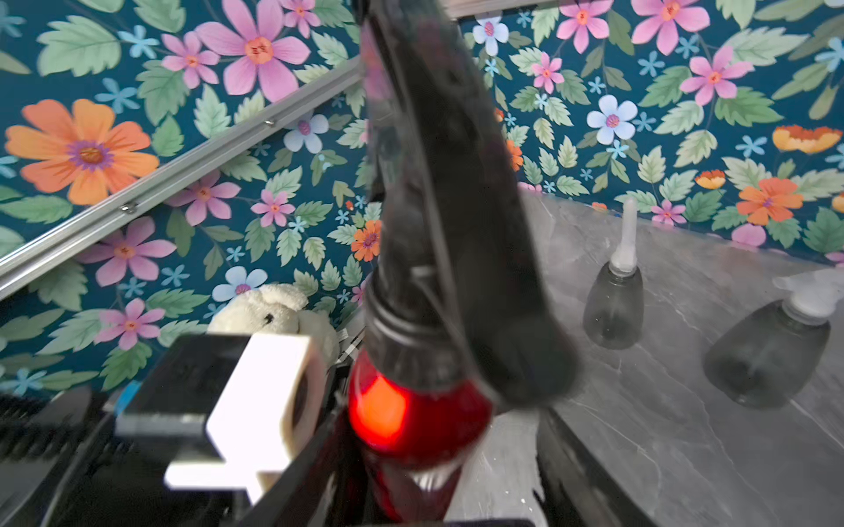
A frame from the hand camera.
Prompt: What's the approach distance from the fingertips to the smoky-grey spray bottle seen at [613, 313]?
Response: Roughly 11 inches.

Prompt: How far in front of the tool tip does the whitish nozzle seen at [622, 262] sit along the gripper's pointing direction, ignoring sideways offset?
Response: Roughly 11 inches.

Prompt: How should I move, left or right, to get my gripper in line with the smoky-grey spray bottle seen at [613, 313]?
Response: Right.

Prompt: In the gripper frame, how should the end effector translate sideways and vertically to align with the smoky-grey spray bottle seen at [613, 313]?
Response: 10 inches right, then 7 inches down.

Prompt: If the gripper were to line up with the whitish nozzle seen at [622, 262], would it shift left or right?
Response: Right.

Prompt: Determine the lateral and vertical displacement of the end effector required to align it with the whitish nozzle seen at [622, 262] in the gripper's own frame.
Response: 9 inches right, then 3 inches down.

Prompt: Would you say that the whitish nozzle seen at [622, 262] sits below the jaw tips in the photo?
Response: No.

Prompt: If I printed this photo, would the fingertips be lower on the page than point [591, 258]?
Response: Yes.

